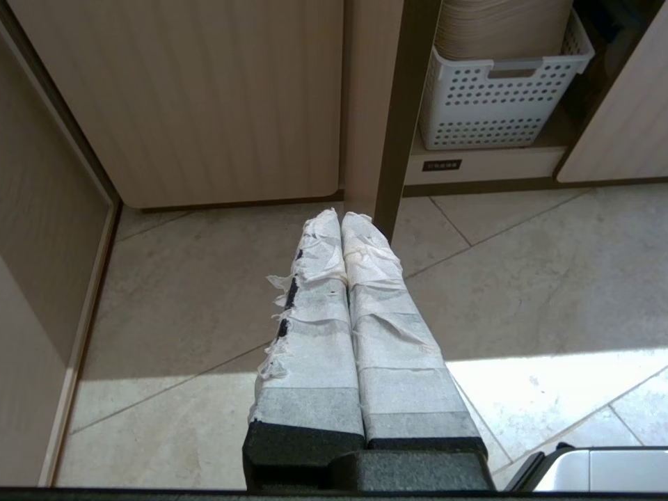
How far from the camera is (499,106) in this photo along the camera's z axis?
84.6 cm

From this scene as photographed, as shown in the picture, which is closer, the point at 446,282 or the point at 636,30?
the point at 636,30

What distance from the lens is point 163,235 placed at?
2.933ft

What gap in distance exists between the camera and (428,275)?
33.83 inches

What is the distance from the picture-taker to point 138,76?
626 mm

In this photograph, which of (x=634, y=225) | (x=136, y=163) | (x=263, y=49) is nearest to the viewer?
(x=263, y=49)

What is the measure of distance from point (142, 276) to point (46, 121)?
31.2cm

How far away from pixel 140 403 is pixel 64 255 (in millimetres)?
270

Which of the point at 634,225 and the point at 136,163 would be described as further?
the point at 634,225

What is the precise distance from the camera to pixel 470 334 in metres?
0.795

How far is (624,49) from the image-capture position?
2.289ft

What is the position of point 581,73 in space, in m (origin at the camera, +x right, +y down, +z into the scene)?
(0.451, -0.324, 0.858)

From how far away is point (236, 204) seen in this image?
3.083ft

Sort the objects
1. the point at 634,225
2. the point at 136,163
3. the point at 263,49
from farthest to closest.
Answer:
the point at 634,225, the point at 136,163, the point at 263,49

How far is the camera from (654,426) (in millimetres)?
713

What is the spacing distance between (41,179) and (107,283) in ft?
0.820

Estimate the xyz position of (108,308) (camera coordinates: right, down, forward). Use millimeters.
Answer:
(-413, 106, 796)

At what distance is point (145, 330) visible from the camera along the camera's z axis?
2.544 feet

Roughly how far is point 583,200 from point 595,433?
47.5 centimetres

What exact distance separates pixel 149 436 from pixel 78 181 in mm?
451

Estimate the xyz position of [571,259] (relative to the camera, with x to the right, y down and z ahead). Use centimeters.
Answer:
(44.8, 1.8, 88.3)

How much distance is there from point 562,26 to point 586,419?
0.641m

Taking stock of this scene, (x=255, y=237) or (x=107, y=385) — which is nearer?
(x=107, y=385)
